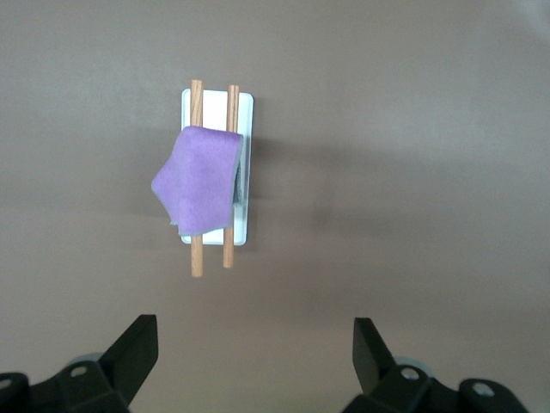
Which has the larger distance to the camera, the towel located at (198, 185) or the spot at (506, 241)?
spot at (506, 241)
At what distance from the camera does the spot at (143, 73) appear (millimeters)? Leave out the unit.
487
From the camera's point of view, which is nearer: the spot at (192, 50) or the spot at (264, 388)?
spot at (192, 50)
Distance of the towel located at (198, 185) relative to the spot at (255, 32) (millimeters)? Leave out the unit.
258
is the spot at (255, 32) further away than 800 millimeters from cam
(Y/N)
N
